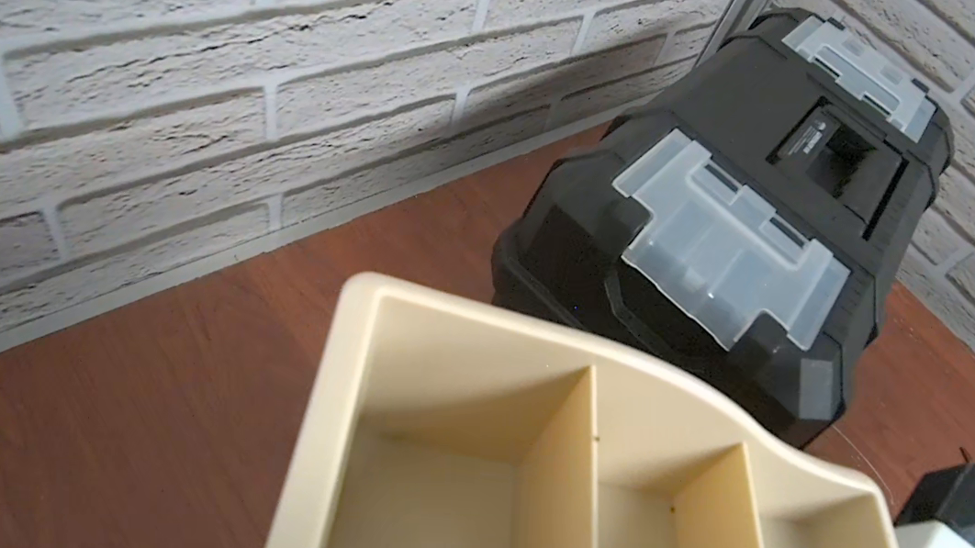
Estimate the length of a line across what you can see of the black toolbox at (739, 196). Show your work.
True size: about 19.6 cm
Opposite edges: (606, 133), (896, 271)
Size in pixels = sqrt((896 - 606)^2 + (271 - 133)^2) = 321 px
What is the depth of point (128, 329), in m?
0.40
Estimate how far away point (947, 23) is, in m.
0.62
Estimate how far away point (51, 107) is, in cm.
31.0
